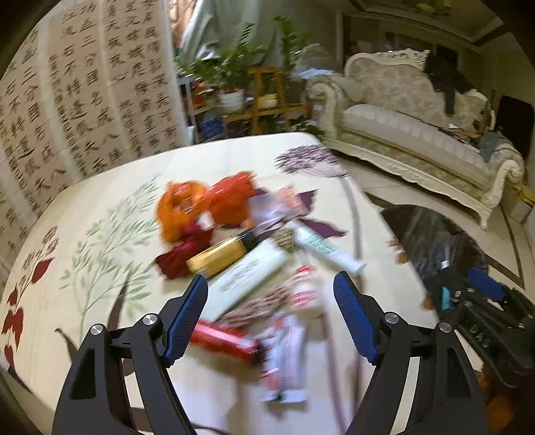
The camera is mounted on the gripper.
| the amber bottle seen at column 219, row 256 depth from viewpoint | 182 mm |
| the thin tube seen at column 329, row 249 depth from viewpoint | 187 mm |
| the bin depth from viewpoint | 330 mm |
| the red tube seen at column 222, row 340 depth from viewpoint | 122 mm |
| the tablecloth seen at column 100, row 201 depth from viewpoint | 300 mm |
| the pale bottle seen at column 244, row 281 depth from viewpoint | 170 mm |
| grip width for the amber bottle seen at column 219, row 256 | 23 mm |
| the amber bottle seen at column 219, row 256 length | 70 mm |
